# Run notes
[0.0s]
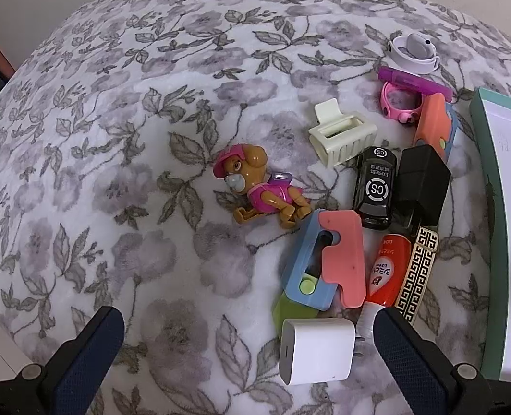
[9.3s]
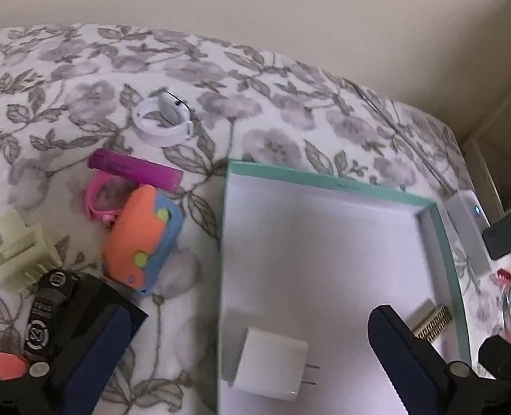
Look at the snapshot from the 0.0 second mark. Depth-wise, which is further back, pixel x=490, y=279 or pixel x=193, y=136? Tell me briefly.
It would be pixel x=193, y=136.
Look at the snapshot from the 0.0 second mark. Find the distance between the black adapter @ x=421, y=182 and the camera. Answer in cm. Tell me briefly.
I'd say 18.6 cm.
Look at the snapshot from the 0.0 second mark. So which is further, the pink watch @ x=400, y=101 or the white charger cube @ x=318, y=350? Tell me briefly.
Farther: the pink watch
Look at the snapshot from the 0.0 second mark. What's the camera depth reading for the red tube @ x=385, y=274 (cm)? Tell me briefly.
Maybe 18.6 cm.
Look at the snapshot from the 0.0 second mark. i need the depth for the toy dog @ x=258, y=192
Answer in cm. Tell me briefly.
It's 21.6 cm away.
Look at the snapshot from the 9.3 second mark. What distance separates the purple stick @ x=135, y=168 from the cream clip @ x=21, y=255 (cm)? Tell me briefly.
It comes to 10.8 cm.
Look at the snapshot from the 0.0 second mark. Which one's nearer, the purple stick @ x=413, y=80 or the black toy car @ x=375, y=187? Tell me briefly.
That would be the black toy car.
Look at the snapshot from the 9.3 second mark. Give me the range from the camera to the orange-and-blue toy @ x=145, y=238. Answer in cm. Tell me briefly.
It's roughly 18.7 cm from the lens.
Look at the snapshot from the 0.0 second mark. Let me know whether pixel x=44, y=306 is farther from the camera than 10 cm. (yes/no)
yes
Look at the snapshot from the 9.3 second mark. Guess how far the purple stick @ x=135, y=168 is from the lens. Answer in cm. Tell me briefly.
Its depth is about 21.2 cm.
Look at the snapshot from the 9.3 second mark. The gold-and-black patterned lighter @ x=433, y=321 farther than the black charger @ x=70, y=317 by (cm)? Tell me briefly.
The gold-and-black patterned lighter @ x=433, y=321 is 7.8 cm farther back.
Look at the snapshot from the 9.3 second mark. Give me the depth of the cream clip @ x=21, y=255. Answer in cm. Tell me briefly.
I'd say 14.9 cm.
